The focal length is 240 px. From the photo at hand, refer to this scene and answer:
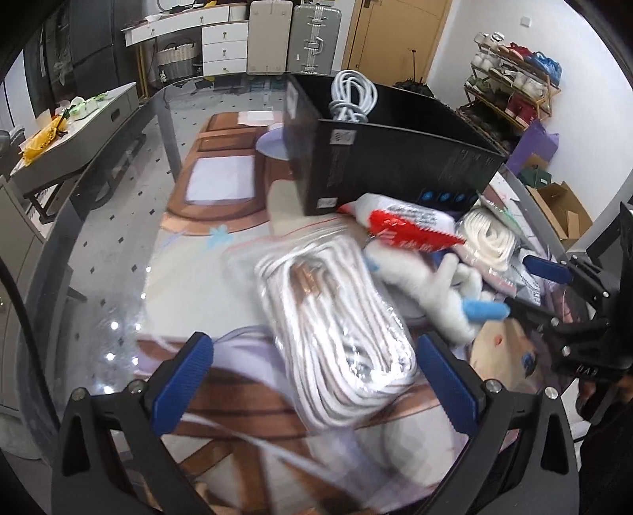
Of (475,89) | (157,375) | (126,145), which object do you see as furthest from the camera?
(475,89)

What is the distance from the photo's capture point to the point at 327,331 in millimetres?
104

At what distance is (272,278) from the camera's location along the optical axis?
11.7 cm

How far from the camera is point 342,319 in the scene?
0.108 metres

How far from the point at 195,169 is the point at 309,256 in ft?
0.487

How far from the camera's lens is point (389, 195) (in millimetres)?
170

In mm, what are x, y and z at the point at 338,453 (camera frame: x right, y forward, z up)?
(11, 92, -93)

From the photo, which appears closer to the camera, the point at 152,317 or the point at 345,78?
the point at 152,317

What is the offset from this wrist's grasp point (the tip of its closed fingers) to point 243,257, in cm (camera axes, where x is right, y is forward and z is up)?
(-4.4, 1.6, 3.8)

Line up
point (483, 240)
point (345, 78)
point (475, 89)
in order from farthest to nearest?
point (475, 89) → point (345, 78) → point (483, 240)

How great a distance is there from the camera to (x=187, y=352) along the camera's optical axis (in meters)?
0.083

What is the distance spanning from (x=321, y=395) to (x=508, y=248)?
0.183m

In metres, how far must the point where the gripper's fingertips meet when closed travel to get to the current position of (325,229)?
0.070

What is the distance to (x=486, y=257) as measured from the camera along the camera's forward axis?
149mm

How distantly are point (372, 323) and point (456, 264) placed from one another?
2.44 inches

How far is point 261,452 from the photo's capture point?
0.289ft

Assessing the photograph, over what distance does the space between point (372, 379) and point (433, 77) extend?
2938 mm

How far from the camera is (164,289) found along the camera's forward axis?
0.126m

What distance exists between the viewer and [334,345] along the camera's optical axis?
10.1cm

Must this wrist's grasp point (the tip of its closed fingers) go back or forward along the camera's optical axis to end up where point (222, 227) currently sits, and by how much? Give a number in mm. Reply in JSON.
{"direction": "forward", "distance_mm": 26}

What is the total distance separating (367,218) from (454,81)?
2.577 metres

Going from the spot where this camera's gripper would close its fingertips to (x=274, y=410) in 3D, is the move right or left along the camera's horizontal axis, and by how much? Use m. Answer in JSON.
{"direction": "left", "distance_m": 0.020}

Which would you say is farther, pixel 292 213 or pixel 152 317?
pixel 292 213

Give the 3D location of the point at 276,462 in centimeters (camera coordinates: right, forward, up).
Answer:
(-1.9, 8.6, -9.5)

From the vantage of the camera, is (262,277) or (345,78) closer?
(262,277)

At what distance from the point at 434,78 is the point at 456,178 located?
2760 millimetres

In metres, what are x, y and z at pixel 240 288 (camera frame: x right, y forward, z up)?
(-0.043, 0.135, -0.014)
